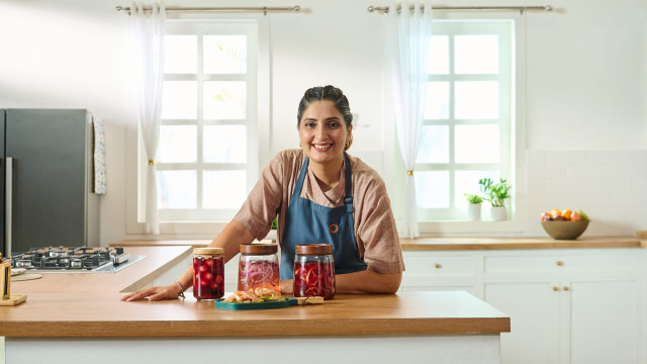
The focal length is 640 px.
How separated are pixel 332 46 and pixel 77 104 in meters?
1.87

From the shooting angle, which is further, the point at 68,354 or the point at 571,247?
the point at 571,247

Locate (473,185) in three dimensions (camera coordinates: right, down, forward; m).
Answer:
(1.13, 0.03, 4.85)

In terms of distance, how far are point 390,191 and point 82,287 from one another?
2.90 metres

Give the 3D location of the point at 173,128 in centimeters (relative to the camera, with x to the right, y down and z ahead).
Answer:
(-112, -40, 479)

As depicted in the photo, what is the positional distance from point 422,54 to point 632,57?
160cm

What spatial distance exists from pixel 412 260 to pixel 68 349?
2.87 m

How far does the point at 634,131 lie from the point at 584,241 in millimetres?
1104

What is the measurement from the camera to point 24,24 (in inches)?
180

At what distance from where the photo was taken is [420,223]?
4.67 m

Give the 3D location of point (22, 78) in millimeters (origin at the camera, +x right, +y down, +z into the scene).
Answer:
(-2138, -737, 4574)

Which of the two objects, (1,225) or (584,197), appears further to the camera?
(584,197)

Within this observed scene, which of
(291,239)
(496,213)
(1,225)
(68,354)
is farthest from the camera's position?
(496,213)

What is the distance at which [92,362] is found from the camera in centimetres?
145

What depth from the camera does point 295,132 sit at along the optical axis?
464cm

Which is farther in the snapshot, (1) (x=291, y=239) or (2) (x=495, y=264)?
(2) (x=495, y=264)

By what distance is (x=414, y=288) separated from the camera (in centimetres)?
405

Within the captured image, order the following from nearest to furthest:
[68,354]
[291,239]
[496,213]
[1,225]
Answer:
[68,354]
[291,239]
[1,225]
[496,213]

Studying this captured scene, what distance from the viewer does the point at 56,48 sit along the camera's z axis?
15.1 feet

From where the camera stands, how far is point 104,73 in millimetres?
4613

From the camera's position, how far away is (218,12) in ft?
15.2

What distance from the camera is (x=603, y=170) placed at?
4715 millimetres

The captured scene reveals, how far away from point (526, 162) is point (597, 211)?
0.64 metres
